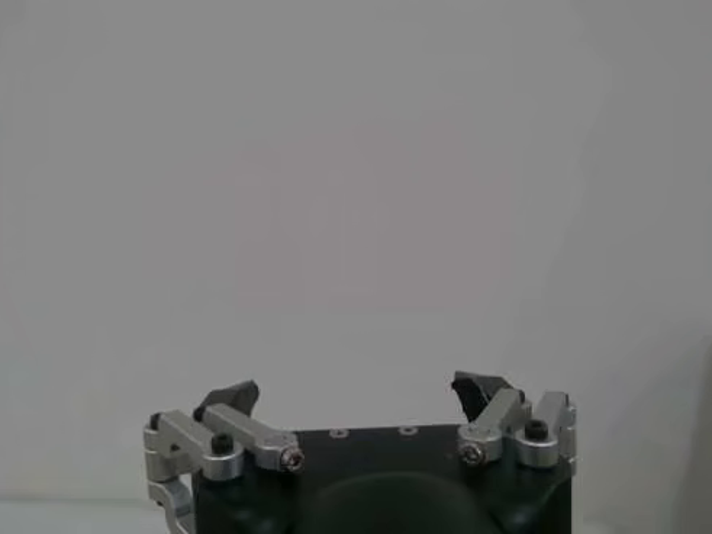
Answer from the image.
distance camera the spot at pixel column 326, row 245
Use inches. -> Somewhere near 19.5 in.
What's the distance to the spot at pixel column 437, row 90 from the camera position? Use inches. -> 18.9 in from the camera.
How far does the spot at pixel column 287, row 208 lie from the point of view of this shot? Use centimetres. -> Around 49.0 cm.
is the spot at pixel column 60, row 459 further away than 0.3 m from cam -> yes
